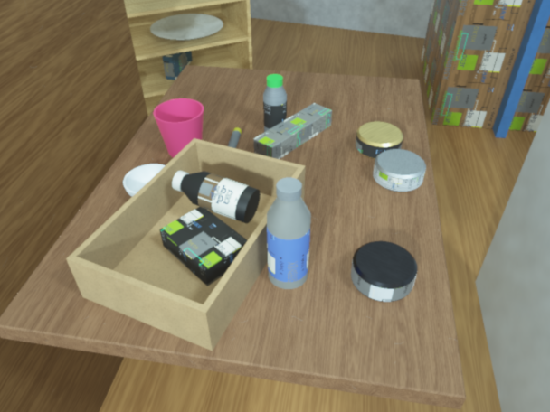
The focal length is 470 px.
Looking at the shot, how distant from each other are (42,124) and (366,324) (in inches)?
26.83

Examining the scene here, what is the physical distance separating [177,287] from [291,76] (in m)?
0.675

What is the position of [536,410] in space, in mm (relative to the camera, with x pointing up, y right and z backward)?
(-440, 562, -1012)

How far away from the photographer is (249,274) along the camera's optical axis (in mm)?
613

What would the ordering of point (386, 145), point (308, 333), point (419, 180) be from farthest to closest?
1. point (386, 145)
2. point (419, 180)
3. point (308, 333)

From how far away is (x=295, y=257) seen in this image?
0.595 meters

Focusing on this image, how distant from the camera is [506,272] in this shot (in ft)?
4.162

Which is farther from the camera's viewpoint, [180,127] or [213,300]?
[180,127]

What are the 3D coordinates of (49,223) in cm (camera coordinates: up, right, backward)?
(-3.5, -44.4, -91.7)

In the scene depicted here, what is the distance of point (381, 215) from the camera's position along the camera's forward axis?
74.5 centimetres

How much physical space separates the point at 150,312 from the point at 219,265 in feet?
0.359

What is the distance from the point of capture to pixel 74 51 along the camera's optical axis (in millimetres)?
940

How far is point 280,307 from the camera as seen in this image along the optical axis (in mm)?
611

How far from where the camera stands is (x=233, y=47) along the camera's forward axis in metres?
1.842

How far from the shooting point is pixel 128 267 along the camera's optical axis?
0.661m

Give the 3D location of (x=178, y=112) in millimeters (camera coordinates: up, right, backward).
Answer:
(177, -182, -880)

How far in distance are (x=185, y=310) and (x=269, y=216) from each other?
5.83 inches

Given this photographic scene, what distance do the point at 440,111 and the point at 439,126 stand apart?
0.249 feet

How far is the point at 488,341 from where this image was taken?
53.04 inches

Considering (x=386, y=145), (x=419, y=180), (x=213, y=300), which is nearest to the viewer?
(x=213, y=300)

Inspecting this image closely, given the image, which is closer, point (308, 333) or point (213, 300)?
point (213, 300)

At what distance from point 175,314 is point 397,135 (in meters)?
0.530
